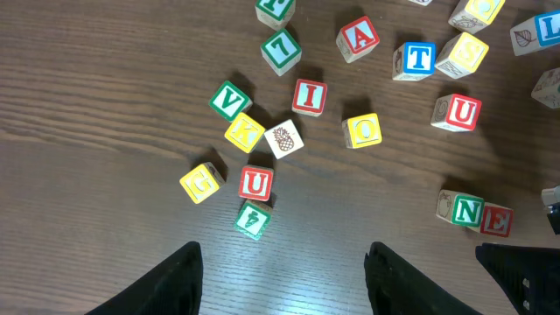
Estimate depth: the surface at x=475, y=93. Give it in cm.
30.3 cm
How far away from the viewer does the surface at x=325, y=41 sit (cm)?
30.3 cm
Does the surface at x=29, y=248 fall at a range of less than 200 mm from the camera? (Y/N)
N
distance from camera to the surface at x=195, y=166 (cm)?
31.1 cm
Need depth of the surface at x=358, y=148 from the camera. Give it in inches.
12.1 in
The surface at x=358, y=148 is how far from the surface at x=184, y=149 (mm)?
189 mm
